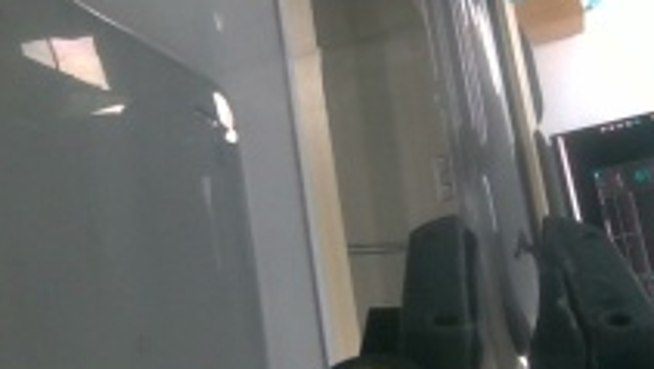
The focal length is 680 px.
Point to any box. (72, 246)
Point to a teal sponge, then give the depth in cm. The camera can't see the teal sponge from here.
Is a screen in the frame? yep
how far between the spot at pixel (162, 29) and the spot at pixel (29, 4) 6.8 centimeters
